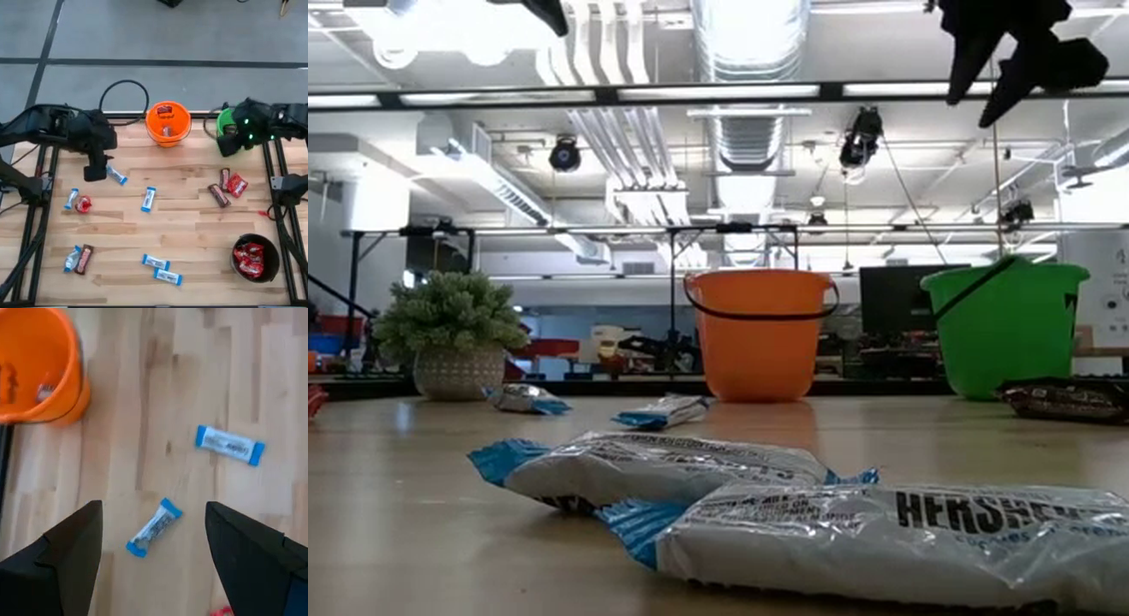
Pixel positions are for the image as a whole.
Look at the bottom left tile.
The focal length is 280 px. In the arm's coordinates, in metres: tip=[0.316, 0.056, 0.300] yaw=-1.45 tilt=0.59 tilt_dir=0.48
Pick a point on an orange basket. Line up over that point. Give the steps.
Orange basket: at (20, 363)
Where the gripper would land: (187, 519)
Gap right in the picture ≈ -0.245 m
Gap up in the picture ≈ 0.244 m
Picture right, in the arm's axes = (cos(yaw), sin(yaw)) = (cos(-1.45), sin(-1.45)) = (0.121, -0.993)
Picture up, in the arm's axes = (-sin(yaw), cos(yaw)) = (0.993, 0.121)
Move = gap right * picture right + gap up * picture up = -0.245 * (0.121, -0.993) + 0.244 * (0.993, 0.121) = (0.213, 0.273) m
Goal = tip + move = (0.316, 0.056) + (0.213, 0.273) = (0.529, 0.329) m
Length of the move = sqrt(0.213^2 + 0.273^2) = 0.346 m
Lined up before moving (within 0.02 m)? 0.346 >= 0.02, so no
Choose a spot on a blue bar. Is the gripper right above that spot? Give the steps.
Blue bar: at (153, 527)
Where the gripper would land: (187, 519)
Gap right in the picture ≈ -0.047 m
Gap up in the picture ≈ -0.011 m
Picture right, in the arm's axes = (cos(yaw), sin(yaw)) = (cos(-1.45), sin(-1.45)) = (0.121, -0.993)
Picture up, in the arm's axes = (-sin(yaw), cos(yaw)) = (0.993, 0.121)
Move = gap right * picture right + gap up * picture up = -0.047 * (0.121, -0.993) + (-0.011) * (0.993, 0.121) = (-0.017, 0.045) m
Goal = tip + move = (0.316, 0.056) + (-0.017, 0.045) = (0.299, 0.101) m
Length of the move = sqrt((-0.017)^2 + 0.045^2) = 0.048 m
Lined up (within 0.02 m)? 0.048 >= 0.02, so no
